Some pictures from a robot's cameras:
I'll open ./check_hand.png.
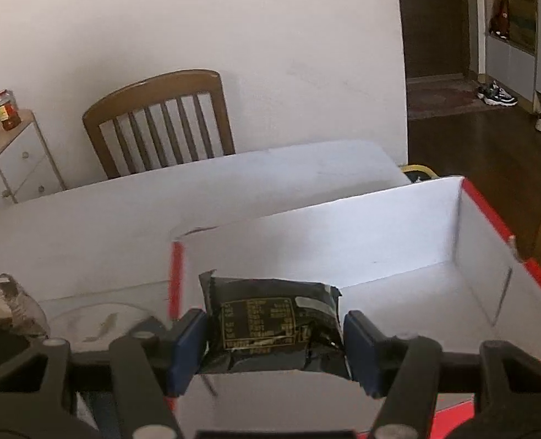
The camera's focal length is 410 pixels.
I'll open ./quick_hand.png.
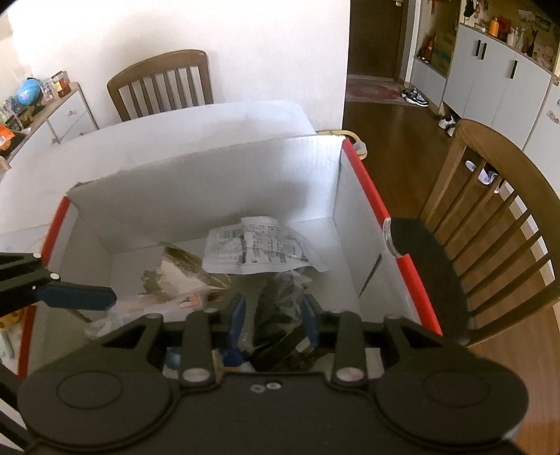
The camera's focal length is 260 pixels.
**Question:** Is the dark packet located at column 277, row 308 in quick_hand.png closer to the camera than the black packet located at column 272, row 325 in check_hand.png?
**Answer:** no

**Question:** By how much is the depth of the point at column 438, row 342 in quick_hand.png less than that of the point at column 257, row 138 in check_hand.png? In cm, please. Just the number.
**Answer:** 131.7

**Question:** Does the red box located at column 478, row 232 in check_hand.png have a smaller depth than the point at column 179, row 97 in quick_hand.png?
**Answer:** yes

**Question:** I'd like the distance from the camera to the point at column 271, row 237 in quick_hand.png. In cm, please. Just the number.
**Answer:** 23.4

